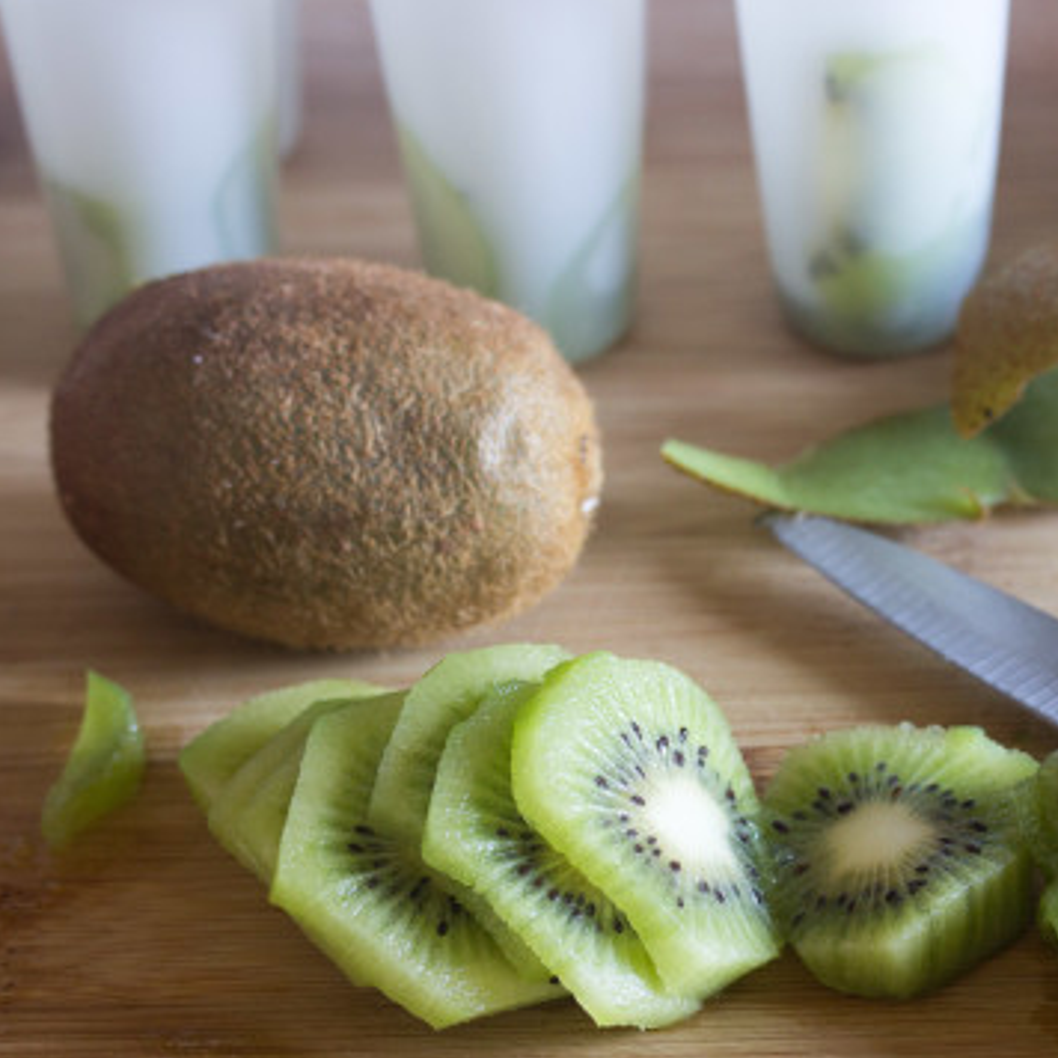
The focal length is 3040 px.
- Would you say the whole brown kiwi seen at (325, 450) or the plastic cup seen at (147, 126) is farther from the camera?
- the plastic cup
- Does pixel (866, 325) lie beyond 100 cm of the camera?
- no
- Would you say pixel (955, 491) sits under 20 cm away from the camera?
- no
